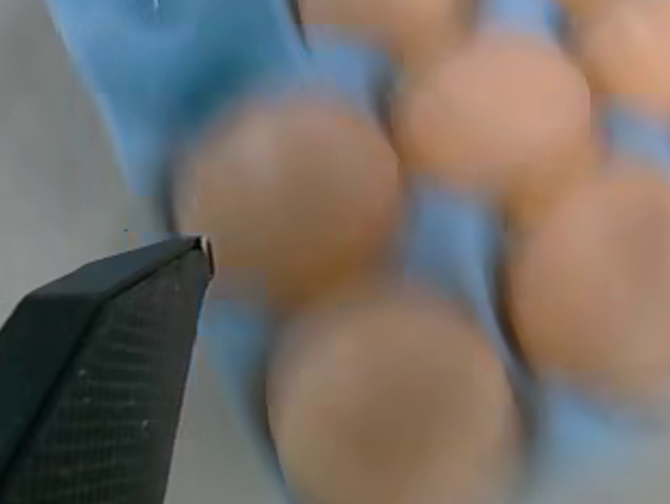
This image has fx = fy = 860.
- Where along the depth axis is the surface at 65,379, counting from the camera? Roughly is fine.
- Around 3 in
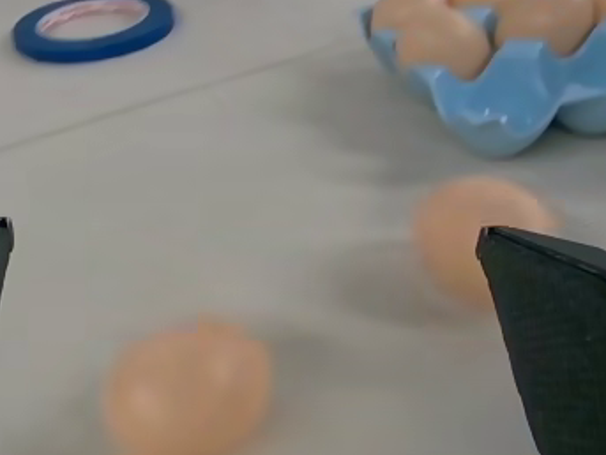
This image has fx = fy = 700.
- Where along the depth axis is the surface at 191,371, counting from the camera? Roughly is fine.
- Around 7 in
